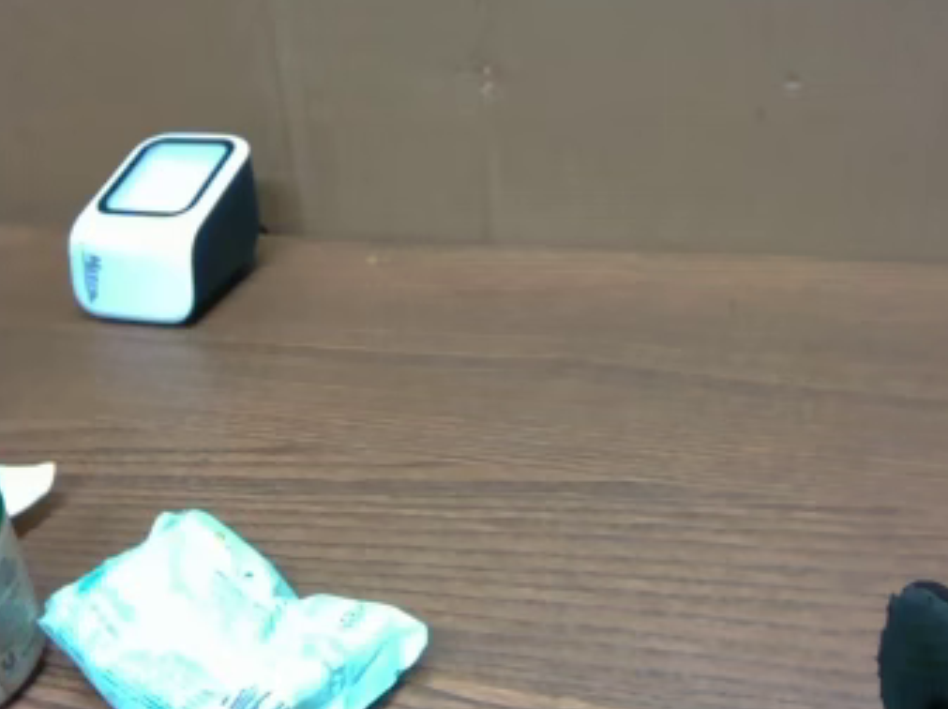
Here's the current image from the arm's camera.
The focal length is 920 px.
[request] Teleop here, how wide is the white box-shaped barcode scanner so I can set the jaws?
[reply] 117 millimetres
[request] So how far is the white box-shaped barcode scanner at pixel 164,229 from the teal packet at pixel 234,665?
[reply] 322 millimetres
